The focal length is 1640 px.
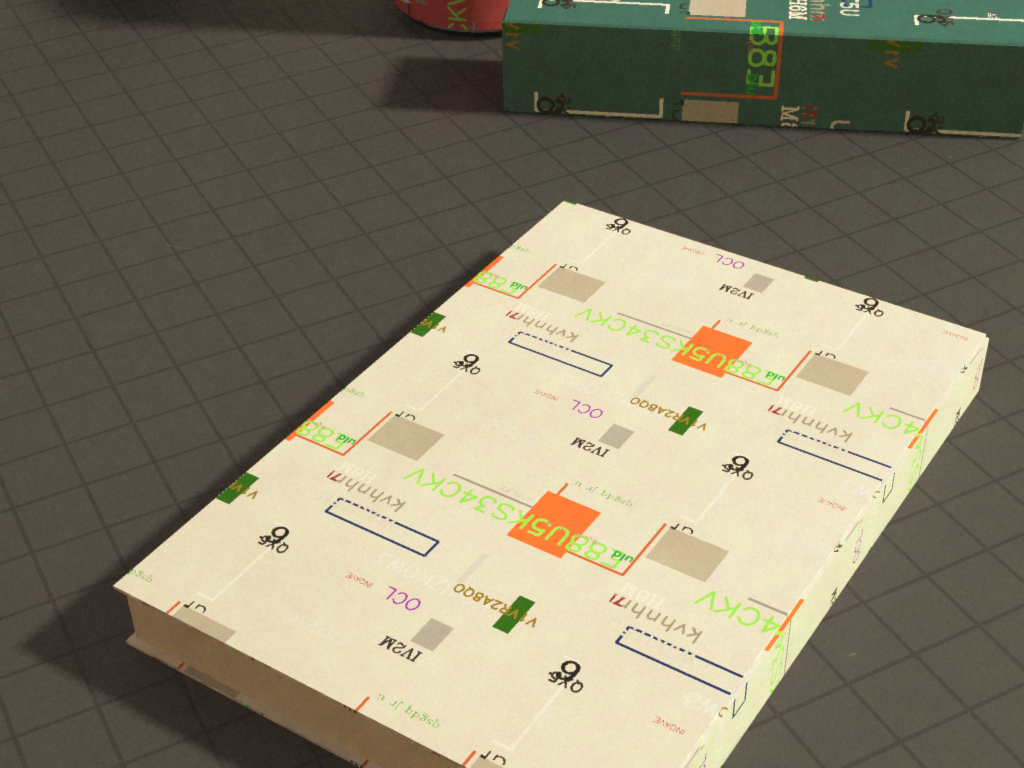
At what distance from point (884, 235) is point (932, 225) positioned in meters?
0.017

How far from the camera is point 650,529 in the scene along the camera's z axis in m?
0.391

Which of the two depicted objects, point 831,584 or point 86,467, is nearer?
point 831,584

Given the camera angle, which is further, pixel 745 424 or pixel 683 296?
pixel 683 296

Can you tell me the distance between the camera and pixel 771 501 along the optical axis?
15.66 inches

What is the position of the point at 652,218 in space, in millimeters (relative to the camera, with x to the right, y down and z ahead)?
(46, -54, 537)

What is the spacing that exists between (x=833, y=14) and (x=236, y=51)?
0.229 meters

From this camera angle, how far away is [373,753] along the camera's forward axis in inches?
14.08

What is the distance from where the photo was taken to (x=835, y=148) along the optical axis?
0.571 m

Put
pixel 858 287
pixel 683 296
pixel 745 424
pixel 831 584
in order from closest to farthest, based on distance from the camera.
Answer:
pixel 831 584
pixel 745 424
pixel 683 296
pixel 858 287

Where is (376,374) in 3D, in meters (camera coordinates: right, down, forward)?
(-0.036, -0.003, 0.441)

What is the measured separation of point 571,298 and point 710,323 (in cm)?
4.1

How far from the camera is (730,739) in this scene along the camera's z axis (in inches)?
14.08

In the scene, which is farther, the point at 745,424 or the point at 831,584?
the point at 745,424

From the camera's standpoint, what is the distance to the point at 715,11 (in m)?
0.575

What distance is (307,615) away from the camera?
14.58 inches

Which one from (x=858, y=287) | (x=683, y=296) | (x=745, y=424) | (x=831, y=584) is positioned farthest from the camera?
(x=858, y=287)

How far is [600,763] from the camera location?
1.101 ft

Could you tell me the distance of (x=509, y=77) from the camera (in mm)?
586

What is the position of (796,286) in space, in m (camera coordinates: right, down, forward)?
(0.082, -0.028, 0.470)

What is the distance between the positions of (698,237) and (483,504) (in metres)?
0.164

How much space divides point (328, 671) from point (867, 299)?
0.197 metres
